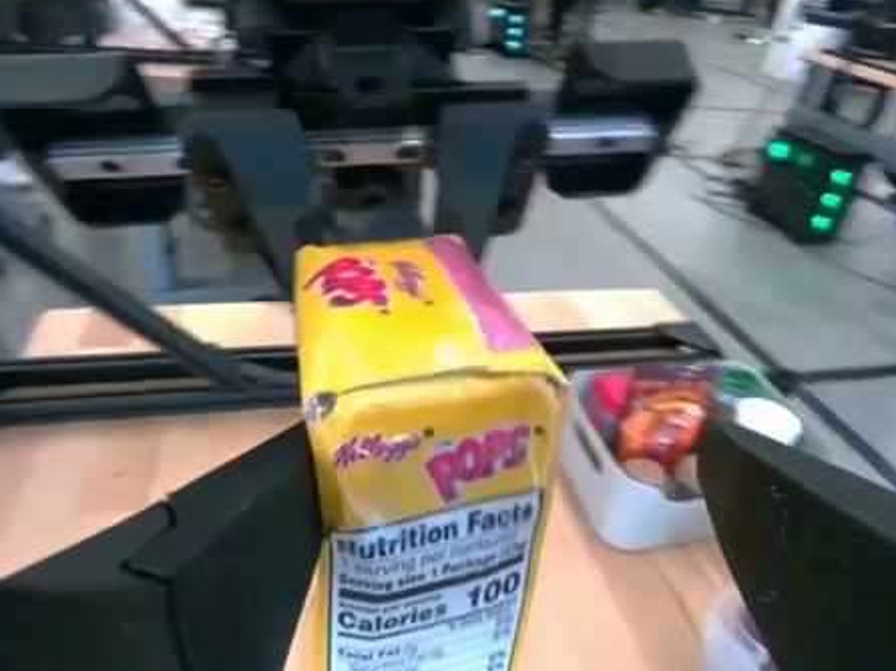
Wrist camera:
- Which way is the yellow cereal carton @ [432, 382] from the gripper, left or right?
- left
